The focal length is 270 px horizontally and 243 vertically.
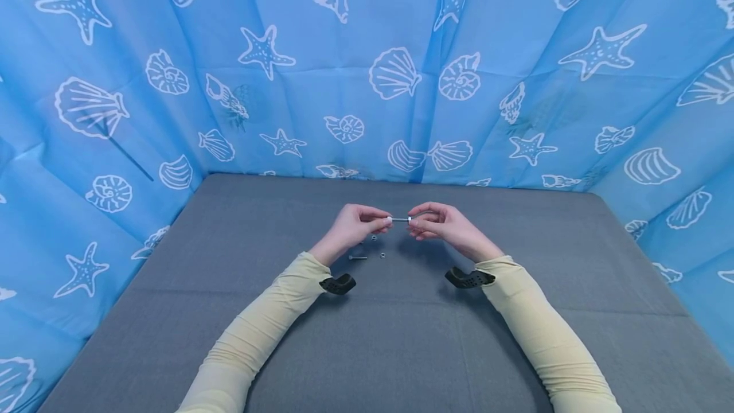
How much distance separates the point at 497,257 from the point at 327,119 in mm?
432

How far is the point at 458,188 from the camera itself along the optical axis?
2.258 feet

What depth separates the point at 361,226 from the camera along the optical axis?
0.45 m

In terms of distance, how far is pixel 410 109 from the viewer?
0.54 metres

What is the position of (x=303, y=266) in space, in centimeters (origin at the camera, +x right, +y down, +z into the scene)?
(-8.9, 10.3, 41.1)

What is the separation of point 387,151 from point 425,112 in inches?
5.65

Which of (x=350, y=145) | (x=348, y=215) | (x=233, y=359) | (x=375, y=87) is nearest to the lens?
(x=233, y=359)

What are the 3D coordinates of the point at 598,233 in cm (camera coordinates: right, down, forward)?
(50.4, 6.7, 58.2)

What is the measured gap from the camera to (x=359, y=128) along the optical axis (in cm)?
59.5

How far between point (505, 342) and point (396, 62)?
551 mm

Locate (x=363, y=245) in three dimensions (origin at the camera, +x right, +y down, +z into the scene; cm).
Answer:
(0.3, 9.3, 57.0)

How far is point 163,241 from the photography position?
1.907ft

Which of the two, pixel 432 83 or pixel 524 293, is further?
pixel 432 83

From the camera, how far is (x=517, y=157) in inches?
24.20

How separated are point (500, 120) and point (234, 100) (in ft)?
1.78

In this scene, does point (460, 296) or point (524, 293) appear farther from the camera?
point (460, 296)

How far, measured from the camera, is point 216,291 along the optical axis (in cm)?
49.7

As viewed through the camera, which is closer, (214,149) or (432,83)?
(432,83)

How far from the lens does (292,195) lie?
2.216 feet

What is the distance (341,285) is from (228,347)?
172mm

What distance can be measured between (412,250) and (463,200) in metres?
0.20

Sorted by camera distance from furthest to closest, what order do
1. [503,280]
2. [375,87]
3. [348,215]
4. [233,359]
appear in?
[375,87] → [348,215] → [503,280] → [233,359]

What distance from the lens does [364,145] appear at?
632 mm
